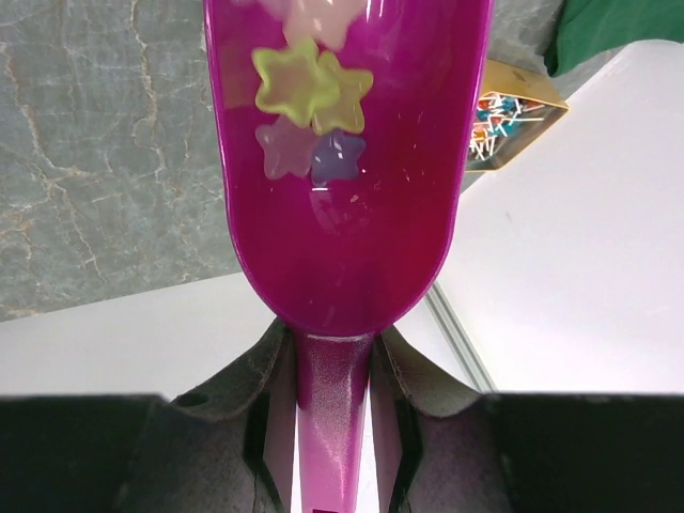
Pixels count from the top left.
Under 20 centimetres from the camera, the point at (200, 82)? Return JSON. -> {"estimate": false}
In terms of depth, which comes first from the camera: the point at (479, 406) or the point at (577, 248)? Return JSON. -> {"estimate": "point at (479, 406)"}
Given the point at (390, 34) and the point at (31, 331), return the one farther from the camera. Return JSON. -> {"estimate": "point at (31, 331)"}
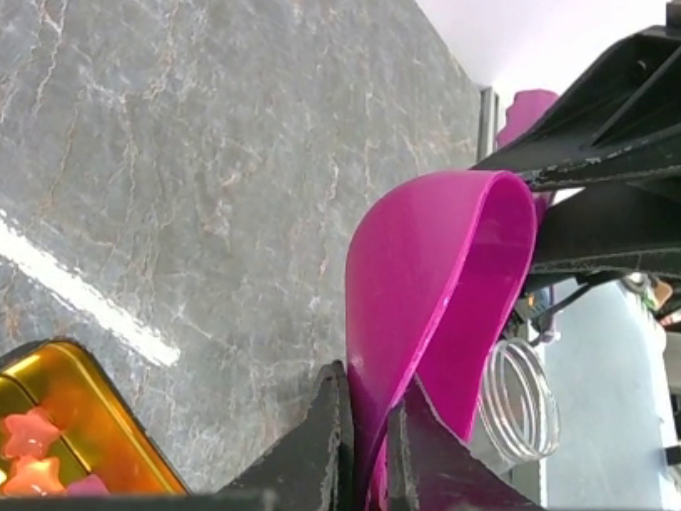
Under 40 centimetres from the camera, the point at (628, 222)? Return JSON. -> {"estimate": true}
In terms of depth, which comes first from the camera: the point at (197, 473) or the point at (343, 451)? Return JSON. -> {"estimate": "point at (343, 451)"}
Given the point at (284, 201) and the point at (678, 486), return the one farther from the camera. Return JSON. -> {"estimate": "point at (678, 486)"}
